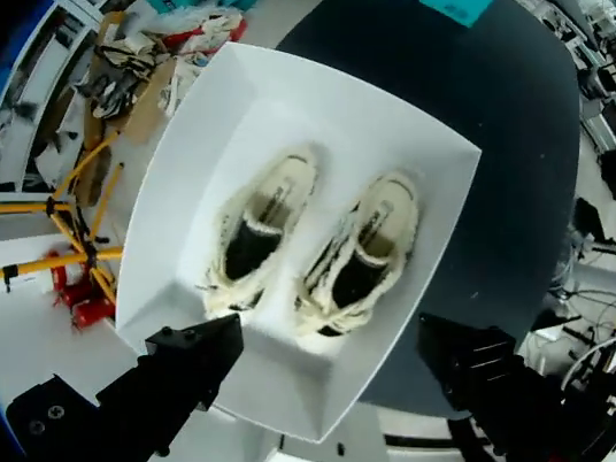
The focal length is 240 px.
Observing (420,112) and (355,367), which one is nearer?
(420,112)

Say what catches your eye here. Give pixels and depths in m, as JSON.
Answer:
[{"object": "white shoebox", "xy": [300, 90], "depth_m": 0.264}]

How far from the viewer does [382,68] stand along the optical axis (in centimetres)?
32.1

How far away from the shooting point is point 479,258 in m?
0.323

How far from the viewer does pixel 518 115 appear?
0.299 metres

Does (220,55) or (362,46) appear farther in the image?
(362,46)

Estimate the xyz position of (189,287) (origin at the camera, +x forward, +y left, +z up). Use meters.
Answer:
(0.358, 0.196, -0.091)

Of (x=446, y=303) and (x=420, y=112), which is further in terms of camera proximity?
(x=446, y=303)

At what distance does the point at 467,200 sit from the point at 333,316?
27.0cm

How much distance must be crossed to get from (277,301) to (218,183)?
0.646 feet

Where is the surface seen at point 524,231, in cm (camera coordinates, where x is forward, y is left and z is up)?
(31.1, -39.0, 0.1)

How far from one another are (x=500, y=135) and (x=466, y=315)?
327 millimetres

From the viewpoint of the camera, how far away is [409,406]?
345 mm

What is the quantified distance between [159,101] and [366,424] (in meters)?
1.908

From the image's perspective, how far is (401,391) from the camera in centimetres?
34.5

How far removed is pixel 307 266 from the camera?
339 millimetres

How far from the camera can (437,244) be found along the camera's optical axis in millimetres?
207

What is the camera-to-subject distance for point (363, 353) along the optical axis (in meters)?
0.251
